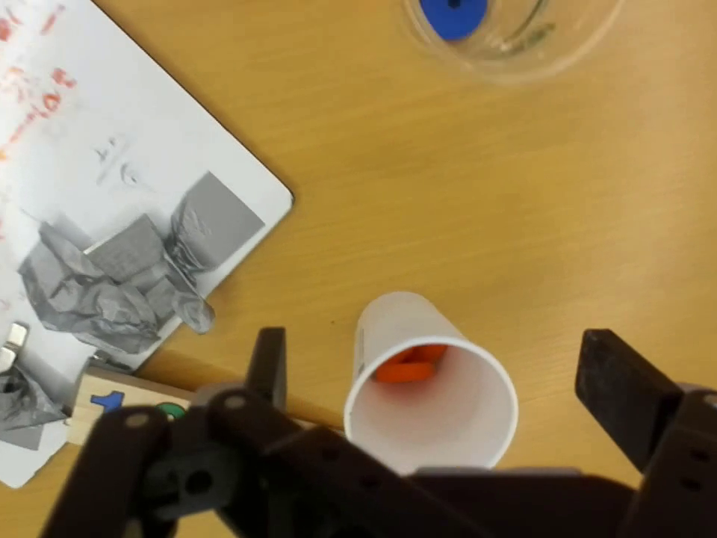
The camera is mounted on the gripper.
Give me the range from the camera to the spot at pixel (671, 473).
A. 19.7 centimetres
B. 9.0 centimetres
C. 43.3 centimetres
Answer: B
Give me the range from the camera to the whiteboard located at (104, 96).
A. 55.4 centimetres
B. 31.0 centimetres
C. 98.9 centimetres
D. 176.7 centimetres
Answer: B
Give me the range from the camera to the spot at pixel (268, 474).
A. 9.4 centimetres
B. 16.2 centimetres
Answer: A
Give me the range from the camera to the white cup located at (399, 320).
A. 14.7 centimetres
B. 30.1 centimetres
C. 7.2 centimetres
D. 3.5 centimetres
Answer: B
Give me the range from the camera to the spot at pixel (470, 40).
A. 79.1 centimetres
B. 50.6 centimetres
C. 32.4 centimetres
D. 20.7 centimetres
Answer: C
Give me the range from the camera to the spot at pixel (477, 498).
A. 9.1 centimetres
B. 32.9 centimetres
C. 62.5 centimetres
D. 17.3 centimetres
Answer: A
